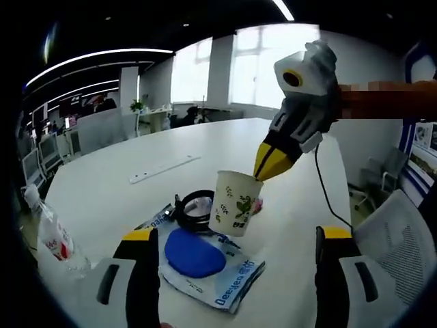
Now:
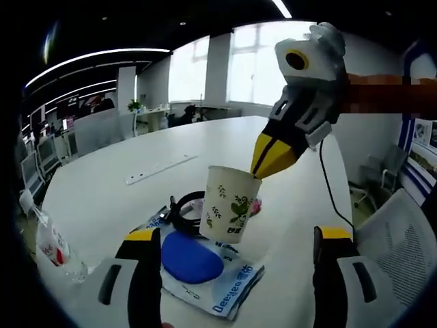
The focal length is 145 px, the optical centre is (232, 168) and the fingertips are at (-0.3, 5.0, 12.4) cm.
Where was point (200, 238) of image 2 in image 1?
[204, 235]
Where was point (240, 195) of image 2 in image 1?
[244, 194]
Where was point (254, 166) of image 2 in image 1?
[256, 170]
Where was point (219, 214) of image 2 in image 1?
[226, 211]
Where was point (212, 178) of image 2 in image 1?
[220, 180]
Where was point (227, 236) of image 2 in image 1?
[232, 230]
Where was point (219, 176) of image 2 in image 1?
[227, 179]
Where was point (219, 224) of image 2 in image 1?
[226, 219]
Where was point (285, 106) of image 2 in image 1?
[283, 118]
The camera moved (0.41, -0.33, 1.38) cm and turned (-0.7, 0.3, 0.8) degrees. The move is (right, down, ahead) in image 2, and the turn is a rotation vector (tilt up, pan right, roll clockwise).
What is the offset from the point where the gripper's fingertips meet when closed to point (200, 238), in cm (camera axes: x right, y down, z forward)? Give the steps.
Match in image 1: (204, 235)
Lens distortion: small
Without the rotation = (204, 235) rotated by (0.7, -0.3, -0.8) degrees = (204, 233)
Disparity in y = 233 - 238 = -5 px, too small to triangulate
Depth by eye ~ 22.7 cm
Right of the camera ~ -5.6 cm
Down from the camera ~ 12.3 cm
From the fingertips = (right, down, depth) - fingertips = (-5.6, 12.3, 22.7) - (-0.3, 5.0, 12.4) = (-5.3, 7.3, 10.3) cm
Is that point where the fingertips would close? no
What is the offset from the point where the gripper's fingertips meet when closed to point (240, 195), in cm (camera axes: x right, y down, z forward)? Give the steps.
Match in image 1: (244, 194)
Lens distortion: small
Without the rotation = (244, 194) rotated by (0.7, -0.3, -0.8) degrees = (244, 192)
Disparity in x = 244 - 240 = 4 px, too small to triangulate
Depth by eye ~ 14.7 cm
Right of the camera = (x - centre x) * depth / focal length = (240 - 232) * 14.7 / 145 = 0.8 cm
Down from the camera = (y - centre y) * depth / focal length = (195 - 168) * 14.7 / 145 = 2.7 cm
From the fingertips = (right, down, depth) - fingertips = (0.8, 2.7, 14.7) - (-0.3, 5.0, 12.4) = (1.1, -2.3, 2.3) cm
Is that point where the fingertips would close? no
